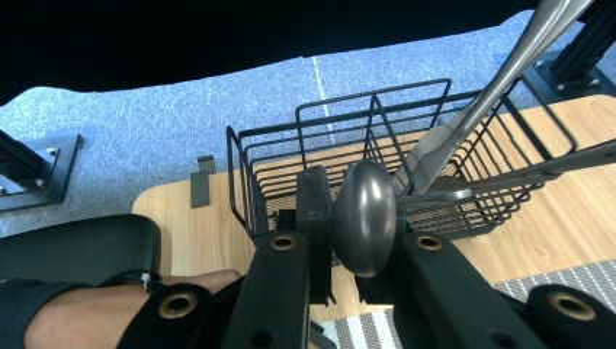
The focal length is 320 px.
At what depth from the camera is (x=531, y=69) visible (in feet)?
4.154

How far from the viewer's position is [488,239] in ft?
1.010

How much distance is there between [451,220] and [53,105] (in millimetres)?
1667

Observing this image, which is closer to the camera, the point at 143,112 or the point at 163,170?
the point at 163,170

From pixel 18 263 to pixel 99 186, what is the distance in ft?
3.105

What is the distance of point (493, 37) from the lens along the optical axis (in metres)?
1.446

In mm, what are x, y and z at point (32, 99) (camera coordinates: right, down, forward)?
(-1213, -333, 1385)

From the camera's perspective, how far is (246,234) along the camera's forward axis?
32.6 cm

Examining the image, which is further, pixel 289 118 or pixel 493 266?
pixel 289 118

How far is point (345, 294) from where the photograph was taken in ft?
0.948

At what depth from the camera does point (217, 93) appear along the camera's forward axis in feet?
4.424

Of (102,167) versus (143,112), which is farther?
(143,112)

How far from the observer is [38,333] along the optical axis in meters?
0.204

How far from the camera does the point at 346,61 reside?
1412 mm

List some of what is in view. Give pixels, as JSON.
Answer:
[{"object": "spoon", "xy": [363, 217]}, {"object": "wire basket", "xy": [378, 154]}]

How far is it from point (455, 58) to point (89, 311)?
5.079ft

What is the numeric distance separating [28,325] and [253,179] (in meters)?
0.178

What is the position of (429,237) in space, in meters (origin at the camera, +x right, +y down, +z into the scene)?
(0.029, 0.015, 0.075)
